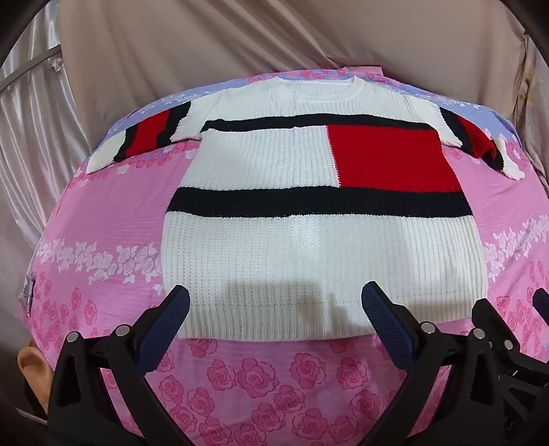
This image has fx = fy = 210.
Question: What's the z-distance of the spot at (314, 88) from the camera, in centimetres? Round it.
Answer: about 41 cm

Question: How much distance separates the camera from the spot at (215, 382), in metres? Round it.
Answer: about 0.15 m

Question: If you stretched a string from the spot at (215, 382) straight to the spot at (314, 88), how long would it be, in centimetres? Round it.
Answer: about 55 cm

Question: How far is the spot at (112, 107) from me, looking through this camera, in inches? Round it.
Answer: about 19 in

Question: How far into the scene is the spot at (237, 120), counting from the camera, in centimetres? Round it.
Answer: about 37 cm

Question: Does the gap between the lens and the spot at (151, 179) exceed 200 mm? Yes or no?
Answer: yes

